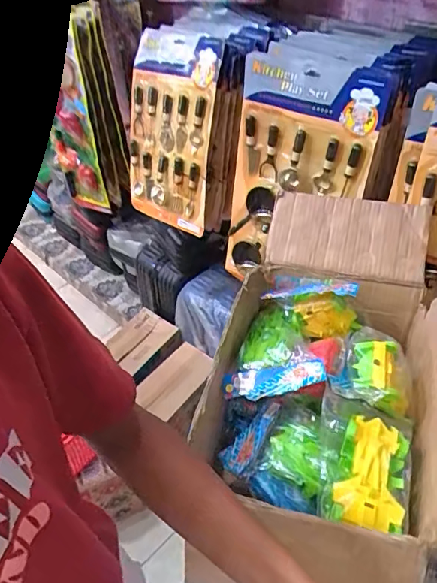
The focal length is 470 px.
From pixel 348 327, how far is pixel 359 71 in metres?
0.456

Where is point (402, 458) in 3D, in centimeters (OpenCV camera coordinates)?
(25.6, 23.3, 65.0)

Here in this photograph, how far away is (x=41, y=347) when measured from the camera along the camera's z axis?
1.008 ft

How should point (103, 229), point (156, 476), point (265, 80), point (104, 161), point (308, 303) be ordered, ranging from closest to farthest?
1. point (156, 476)
2. point (308, 303)
3. point (265, 80)
4. point (104, 161)
5. point (103, 229)

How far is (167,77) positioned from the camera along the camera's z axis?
3.466ft

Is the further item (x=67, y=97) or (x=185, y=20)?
(x=67, y=97)

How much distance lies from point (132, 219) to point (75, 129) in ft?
1.357

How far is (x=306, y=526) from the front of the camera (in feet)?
1.676

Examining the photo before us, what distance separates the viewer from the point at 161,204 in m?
1.170

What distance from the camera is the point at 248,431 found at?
2.369 feet

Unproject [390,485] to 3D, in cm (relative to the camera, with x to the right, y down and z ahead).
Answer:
(23.4, 26.5, 63.5)

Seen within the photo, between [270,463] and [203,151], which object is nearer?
[270,463]

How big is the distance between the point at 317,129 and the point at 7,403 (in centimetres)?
76.7

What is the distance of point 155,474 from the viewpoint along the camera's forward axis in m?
0.413

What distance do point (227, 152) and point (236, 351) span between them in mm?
506

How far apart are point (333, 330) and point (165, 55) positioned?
29.55 inches

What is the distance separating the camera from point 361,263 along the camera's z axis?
795 mm

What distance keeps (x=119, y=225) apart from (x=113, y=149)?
1.183 ft

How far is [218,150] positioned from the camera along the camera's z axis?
40.91 inches

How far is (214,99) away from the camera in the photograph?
97.8cm

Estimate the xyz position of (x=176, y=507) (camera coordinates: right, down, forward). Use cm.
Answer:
(-3.6, 18.9, 40.7)

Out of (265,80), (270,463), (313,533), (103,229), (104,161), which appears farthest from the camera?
(103,229)

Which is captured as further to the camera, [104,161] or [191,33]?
[104,161]
